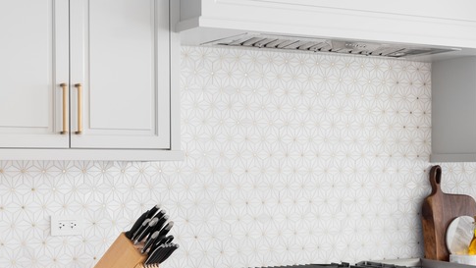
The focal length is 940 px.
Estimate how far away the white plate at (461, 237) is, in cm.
438.7
